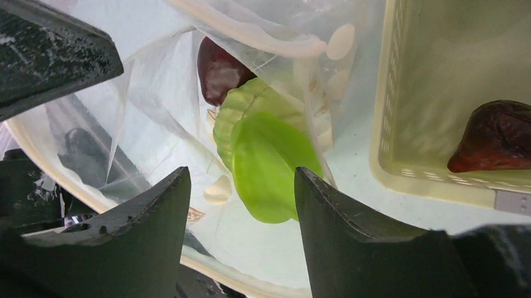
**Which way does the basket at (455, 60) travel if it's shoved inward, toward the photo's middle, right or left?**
Left.

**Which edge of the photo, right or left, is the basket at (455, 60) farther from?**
Left.

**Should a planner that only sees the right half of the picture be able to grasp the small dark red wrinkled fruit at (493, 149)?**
Yes.

